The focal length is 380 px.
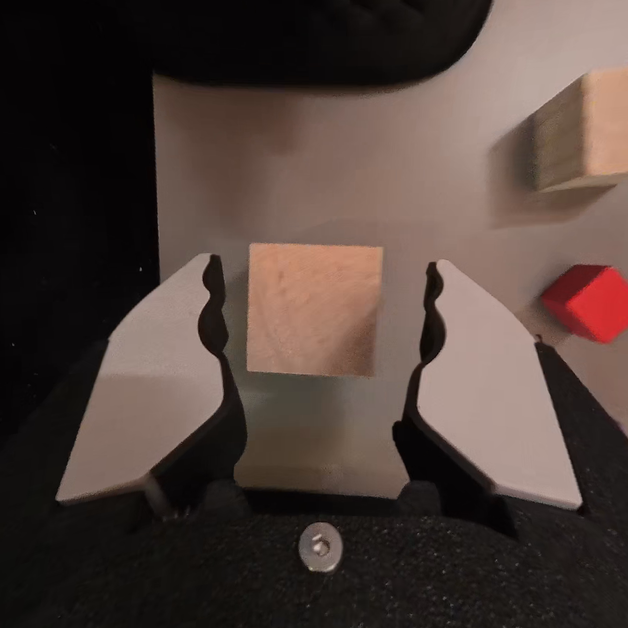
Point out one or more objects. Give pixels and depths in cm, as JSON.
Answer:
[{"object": "red cube", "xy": [595, 304], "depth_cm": 15.9}]

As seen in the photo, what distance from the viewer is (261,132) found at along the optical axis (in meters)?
0.184

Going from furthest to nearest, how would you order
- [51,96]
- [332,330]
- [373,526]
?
[51,96]
[332,330]
[373,526]

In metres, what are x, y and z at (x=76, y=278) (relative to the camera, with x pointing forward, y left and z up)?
(0.204, 0.126, 0.020)

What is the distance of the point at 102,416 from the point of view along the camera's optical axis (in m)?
0.073

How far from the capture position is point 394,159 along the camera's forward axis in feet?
0.591

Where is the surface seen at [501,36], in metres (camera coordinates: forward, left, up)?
(0.166, -0.089, 0.132)

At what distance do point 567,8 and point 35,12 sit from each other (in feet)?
0.856

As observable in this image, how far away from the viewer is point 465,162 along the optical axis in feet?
0.582

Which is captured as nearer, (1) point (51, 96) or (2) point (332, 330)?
(2) point (332, 330)

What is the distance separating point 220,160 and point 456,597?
191mm

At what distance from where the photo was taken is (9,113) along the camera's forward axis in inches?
7.46

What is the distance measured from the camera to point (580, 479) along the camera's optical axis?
62 mm

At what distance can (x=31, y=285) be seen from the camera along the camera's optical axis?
204 millimetres

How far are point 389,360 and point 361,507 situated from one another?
0.078 meters

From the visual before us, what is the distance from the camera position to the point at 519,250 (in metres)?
0.182

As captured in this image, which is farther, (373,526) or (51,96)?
(51,96)

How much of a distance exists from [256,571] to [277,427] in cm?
16.1
